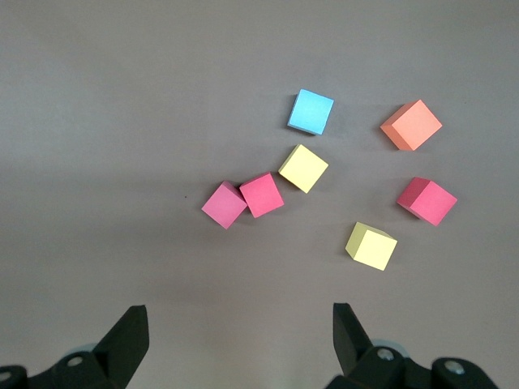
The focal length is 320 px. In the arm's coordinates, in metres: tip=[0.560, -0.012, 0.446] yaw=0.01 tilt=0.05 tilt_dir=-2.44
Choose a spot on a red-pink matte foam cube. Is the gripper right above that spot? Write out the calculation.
Red-pink matte foam cube: at (260, 192)
Where the gripper would land: (261, 197)
Offset right in the picture ≈ -0.001 m
Offset up in the picture ≈ 0.008 m
Picture right, in the arm's axes = (cos(yaw), sin(yaw)) = (cos(0.01), sin(0.01)) = (1.000, 0.010)
Picture up, in the arm's axes = (-sin(yaw), cos(yaw)) = (-0.010, 1.000)
Move = offset right × picture right + offset up × picture up = -0.001 × (1.000, 0.010) + 0.008 × (-0.010, 1.000) = (-0.001, 0.008) m
New position = tip + move = (0.560, -0.012) + (-0.001, 0.008) = (0.559, -0.004) m
Distance to move = √((-0.001)² + 0.008²) = 0.008 m
Lined up (within 0.02 m)? 0.008 < 0.02, so yes
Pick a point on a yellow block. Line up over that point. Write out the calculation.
Yellow block: at (303, 168)
Where the gripper would land: (261, 197)
Offset right in the picture ≈ 0.074 m
Offset up in the picture ≈ 0.050 m
Picture right, in the arm's axes = (cos(yaw), sin(yaw)) = (cos(0.01), sin(0.01)) = (1.000, 0.010)
Picture up, in the arm's axes = (-sin(yaw), cos(yaw)) = (-0.010, 1.000)
Move = offset right × picture right + offset up × picture up = 0.074 × (1.000, 0.010) + 0.050 × (-0.010, 1.000) = (0.073, 0.051) m
New position = tip + move = (0.560, -0.012) + (0.073, 0.051) = (0.633, 0.039) m
Distance to move = √(0.073² + 0.051²) = 0.089 m
Lined up to begin with (within 0.02 m)? 0.089 ≥ 0.02, so no
